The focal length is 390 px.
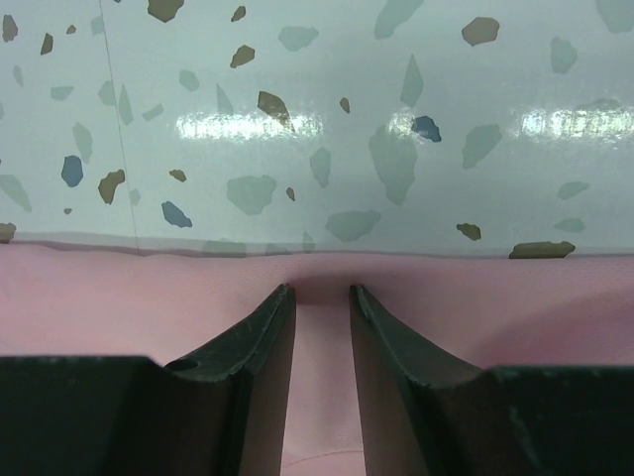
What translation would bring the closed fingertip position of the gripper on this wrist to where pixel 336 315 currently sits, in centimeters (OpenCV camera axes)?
(0.6, 1.1, 0.8)

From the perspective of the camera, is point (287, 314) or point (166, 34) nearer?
point (287, 314)

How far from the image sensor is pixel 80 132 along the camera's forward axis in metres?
0.170

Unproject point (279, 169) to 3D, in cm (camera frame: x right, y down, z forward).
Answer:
(-1.7, -2.9, 14.9)

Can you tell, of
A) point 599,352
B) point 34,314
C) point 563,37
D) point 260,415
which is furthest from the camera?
point 34,314

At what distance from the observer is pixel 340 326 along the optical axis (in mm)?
159

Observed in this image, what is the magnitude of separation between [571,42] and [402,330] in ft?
0.316

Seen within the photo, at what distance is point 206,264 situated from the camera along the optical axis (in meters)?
0.169

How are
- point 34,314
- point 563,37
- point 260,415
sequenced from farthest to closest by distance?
point 34,314 → point 563,37 → point 260,415

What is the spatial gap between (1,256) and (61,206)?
2.17 inches

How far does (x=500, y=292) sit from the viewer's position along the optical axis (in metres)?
0.138

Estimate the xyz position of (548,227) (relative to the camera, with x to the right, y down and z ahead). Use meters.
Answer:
(0.074, -0.005, 0.127)

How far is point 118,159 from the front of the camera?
169 millimetres

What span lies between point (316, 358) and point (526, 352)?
0.269 ft

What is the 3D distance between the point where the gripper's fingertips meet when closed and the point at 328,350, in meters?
0.030

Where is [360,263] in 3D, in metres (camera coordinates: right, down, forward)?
(0.013, 0.007, 0.149)

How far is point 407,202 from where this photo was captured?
13.8 cm

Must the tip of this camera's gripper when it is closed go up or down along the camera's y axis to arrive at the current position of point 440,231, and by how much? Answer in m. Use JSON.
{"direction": "up", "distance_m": 0.022}

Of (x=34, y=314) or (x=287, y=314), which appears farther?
(x=34, y=314)

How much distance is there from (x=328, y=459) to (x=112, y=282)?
134mm

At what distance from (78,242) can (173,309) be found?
5.9 cm

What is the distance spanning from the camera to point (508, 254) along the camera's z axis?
13.4 centimetres

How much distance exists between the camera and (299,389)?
0.174 metres

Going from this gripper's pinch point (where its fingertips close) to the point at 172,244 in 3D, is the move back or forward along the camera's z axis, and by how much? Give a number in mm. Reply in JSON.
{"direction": "forward", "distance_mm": 24}

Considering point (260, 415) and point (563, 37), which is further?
point (563, 37)

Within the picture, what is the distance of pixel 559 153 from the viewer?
0.120m

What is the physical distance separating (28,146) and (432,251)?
19.0 cm
